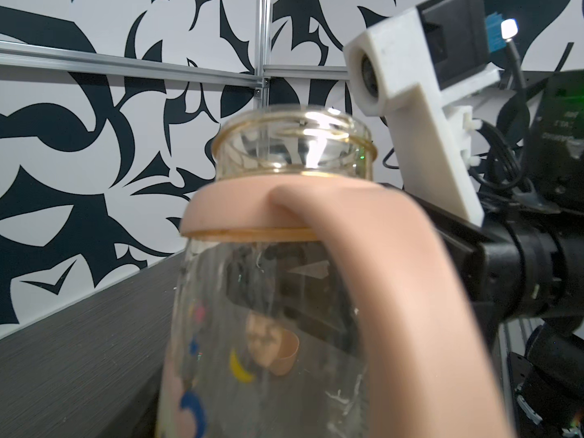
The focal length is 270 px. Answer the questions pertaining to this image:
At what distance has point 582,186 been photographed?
0.126 metres

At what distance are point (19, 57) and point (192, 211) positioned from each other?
0.528 meters

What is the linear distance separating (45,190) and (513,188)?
64.0 centimetres

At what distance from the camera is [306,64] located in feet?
2.542

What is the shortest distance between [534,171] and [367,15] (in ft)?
2.241

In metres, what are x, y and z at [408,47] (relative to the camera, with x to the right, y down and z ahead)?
(0.043, -0.060, 0.102)

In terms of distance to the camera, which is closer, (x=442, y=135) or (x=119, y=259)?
(x=442, y=135)

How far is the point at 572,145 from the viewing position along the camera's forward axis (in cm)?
12.6

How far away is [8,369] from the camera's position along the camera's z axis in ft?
1.299

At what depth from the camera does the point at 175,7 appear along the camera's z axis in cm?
57.6

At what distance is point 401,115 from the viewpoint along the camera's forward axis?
0.122 meters

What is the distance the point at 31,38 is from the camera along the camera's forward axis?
405 millimetres

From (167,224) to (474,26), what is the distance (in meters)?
0.714

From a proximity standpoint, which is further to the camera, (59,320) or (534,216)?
(59,320)

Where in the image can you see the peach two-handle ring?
(247, 210)

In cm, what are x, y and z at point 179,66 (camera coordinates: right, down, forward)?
(-25.1, -31.8, 59.7)

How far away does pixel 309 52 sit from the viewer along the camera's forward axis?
2.492ft
